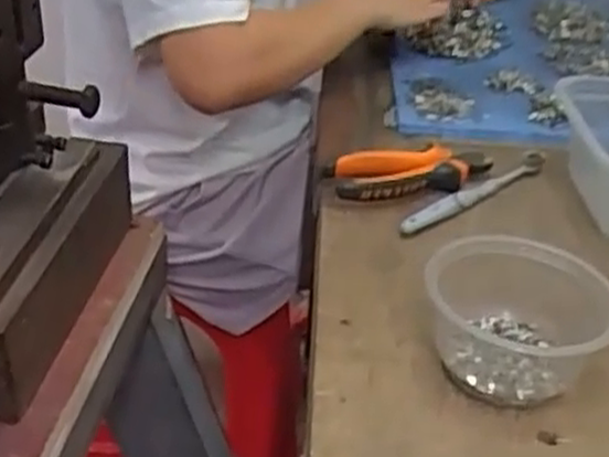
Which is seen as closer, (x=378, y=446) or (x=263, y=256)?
(x=378, y=446)

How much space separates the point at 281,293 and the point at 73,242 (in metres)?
0.359

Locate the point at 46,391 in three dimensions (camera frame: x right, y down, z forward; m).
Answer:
(-0.169, 0.106, 0.553)

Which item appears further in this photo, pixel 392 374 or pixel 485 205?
pixel 485 205

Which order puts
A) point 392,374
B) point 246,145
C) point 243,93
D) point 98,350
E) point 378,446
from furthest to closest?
point 246,145 > point 243,93 > point 98,350 > point 392,374 > point 378,446

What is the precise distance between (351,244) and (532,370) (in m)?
0.180

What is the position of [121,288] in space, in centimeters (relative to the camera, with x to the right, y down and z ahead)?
(-13.8, 4.6, 64.2)

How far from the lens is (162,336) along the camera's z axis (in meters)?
0.769

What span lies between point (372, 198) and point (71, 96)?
26.9cm

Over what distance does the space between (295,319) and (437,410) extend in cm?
106.7

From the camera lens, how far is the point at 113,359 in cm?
62.1

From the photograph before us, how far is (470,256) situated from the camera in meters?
0.563

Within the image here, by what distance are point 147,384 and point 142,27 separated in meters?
0.343

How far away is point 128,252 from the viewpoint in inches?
26.80

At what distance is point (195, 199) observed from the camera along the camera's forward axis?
94.0cm

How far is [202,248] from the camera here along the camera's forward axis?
957mm

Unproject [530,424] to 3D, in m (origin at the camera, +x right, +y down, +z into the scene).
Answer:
(0.132, 0.115, 0.507)

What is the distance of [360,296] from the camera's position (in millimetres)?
597

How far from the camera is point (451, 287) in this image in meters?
0.580

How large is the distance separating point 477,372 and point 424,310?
6.6cm

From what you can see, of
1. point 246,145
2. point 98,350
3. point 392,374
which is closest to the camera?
point 392,374

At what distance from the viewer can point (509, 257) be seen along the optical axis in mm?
554

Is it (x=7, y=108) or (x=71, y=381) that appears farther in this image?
(x=71, y=381)
